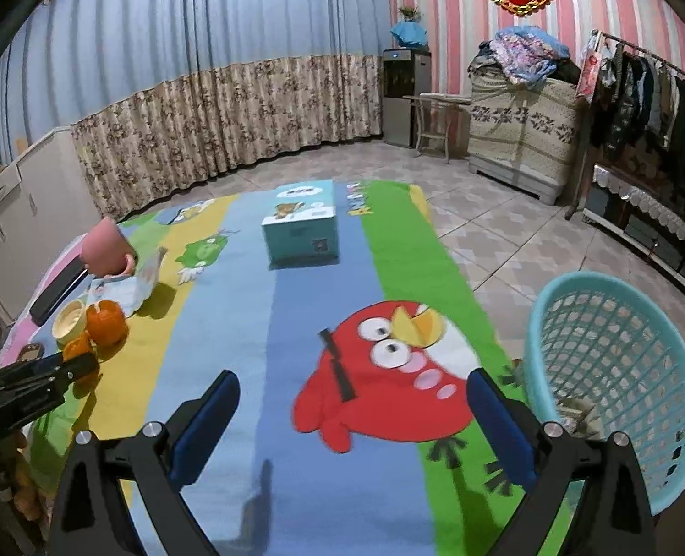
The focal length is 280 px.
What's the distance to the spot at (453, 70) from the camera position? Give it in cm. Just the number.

191.3

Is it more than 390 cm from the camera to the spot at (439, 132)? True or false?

False.

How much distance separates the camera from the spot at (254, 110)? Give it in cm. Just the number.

199.2

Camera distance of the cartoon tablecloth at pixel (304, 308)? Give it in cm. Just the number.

22.9

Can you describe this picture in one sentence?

A robot gripper reaches over a table with a colorful striped cartoon cloth holding a box, a pink cup and some orange fruit, in a room with curtains, a clothes rack and a basket.

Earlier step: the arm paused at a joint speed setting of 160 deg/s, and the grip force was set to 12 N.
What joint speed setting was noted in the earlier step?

The joint speed setting was 160 deg/s.

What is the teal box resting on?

The striped cartoon tablecloth

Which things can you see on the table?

Box, pink cup, orange fruit, black flat object, white crumpled item

